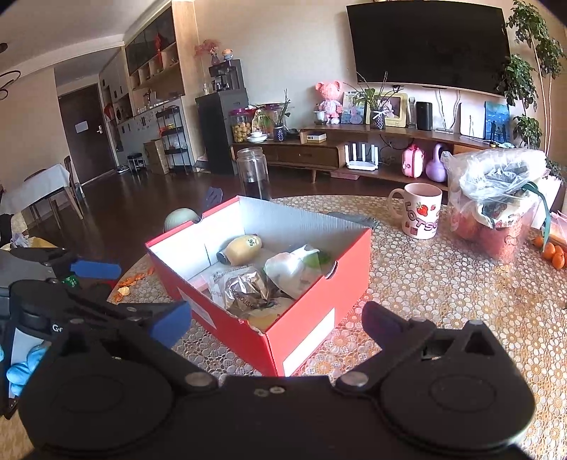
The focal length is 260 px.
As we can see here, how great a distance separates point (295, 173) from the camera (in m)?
2.349

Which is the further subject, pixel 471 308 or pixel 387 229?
pixel 387 229

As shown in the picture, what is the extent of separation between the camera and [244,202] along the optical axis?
50.1cm

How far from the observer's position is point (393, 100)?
1.628m

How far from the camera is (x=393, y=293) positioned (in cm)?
37.3

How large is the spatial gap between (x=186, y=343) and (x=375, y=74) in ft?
6.630

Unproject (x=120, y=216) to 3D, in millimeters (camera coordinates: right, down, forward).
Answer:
(-1599, -263, 2342)

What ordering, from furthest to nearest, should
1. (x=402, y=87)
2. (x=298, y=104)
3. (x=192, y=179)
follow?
(x=192, y=179) > (x=298, y=104) > (x=402, y=87)

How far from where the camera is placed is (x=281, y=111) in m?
2.150

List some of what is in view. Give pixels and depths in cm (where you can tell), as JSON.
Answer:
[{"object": "white printed bag", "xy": [294, 269], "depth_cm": 33.5}, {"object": "glass jar", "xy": [253, 173]}, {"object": "strawberry mug", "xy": [420, 211], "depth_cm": 45.0}, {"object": "yellow plush toy", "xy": [245, 249], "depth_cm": 46.5}, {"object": "crumpled foil packet", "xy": [248, 288], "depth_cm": 32.8}, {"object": "red cardboard box", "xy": [319, 300], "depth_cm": 27.5}]

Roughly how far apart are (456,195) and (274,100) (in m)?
2.281

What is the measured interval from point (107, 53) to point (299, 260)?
498.0cm

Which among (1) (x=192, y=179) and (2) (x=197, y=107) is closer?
(2) (x=197, y=107)

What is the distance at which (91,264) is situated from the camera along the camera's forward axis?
20.2cm

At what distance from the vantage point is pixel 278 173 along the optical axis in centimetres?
243.8

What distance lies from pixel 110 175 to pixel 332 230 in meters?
5.324

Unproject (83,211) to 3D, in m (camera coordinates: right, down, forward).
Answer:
(-2.599, -0.412, 2.819)

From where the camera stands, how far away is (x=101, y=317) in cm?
12.5
